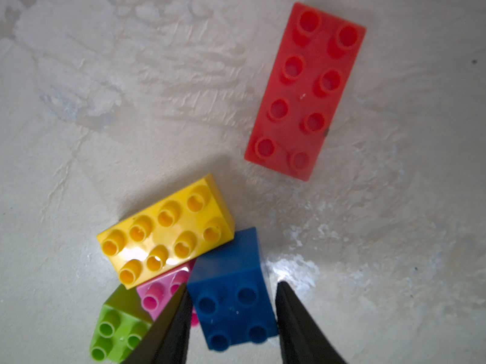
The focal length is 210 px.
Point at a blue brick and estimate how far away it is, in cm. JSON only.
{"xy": [230, 299], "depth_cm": 8.2}
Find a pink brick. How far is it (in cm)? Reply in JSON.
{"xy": [163, 290], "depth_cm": 10.6}
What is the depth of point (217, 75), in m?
0.107
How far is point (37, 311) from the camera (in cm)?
14.0
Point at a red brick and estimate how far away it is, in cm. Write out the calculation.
Position in the image: (304, 91)
Endpoints: (269, 80), (337, 105)
Apparent span = √((337 - 269)² + (105 - 80)²) = 72 px
Physical span ≈ 3.1 cm
Depth = focal length · physical span / apparent span = 210 · 3.1 / 72 = 9.0 cm
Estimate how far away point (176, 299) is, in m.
0.082
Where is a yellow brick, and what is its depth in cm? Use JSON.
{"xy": [166, 229], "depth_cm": 10.1}
